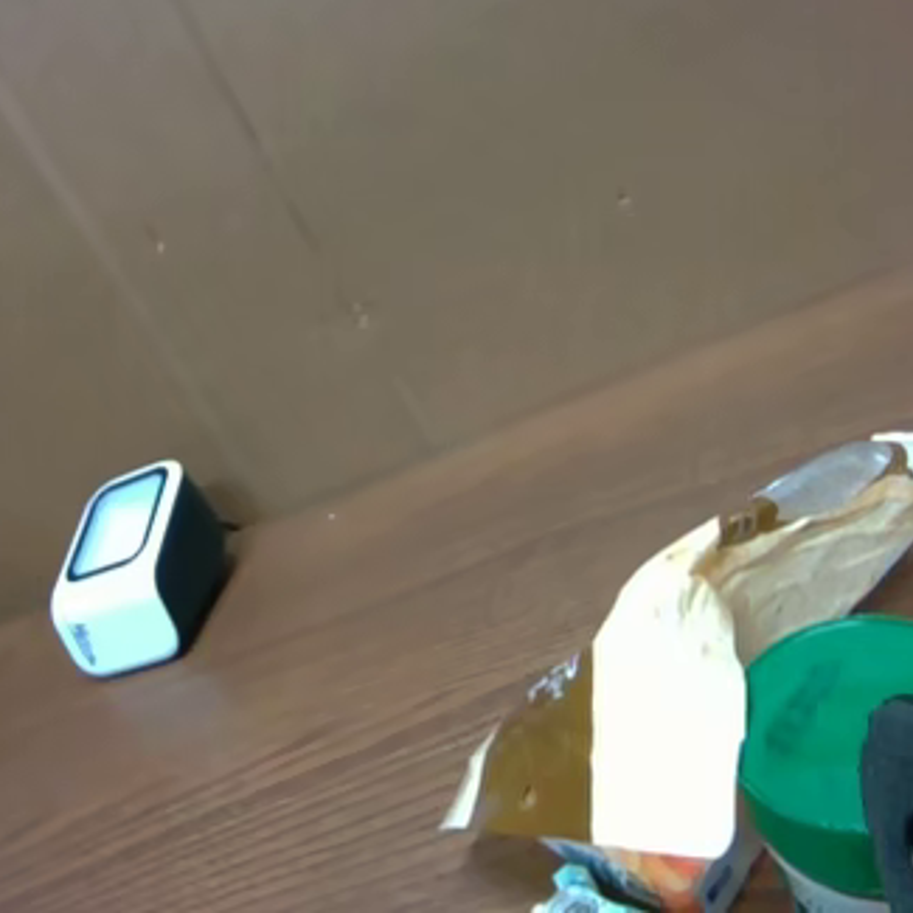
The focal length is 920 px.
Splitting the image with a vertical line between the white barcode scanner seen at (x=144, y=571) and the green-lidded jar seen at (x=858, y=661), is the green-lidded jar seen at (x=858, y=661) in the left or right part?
right

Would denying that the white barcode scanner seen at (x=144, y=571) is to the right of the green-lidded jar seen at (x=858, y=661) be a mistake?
no

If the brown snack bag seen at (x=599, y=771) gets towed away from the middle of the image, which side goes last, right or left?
left

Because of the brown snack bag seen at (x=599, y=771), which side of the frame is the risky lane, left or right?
right

